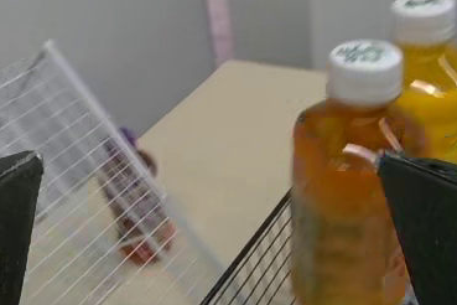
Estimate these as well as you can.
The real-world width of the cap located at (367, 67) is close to 1.2 in.
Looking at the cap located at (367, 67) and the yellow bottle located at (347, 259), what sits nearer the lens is the cap.
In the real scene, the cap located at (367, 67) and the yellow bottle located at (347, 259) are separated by 3.7 in, point to point.
